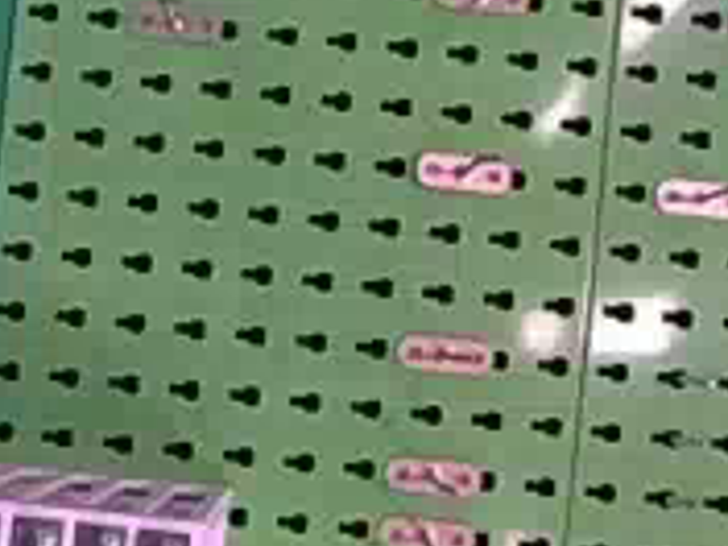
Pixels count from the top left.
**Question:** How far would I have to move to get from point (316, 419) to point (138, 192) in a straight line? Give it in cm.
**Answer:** 23.8

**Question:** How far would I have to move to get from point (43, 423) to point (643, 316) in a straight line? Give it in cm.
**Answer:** 50.2

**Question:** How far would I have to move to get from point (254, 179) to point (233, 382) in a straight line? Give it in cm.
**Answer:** 16.8

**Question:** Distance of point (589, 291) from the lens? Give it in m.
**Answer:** 0.743

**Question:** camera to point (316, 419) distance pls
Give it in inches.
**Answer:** 28.6

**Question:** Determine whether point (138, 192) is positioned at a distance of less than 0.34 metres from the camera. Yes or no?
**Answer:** No

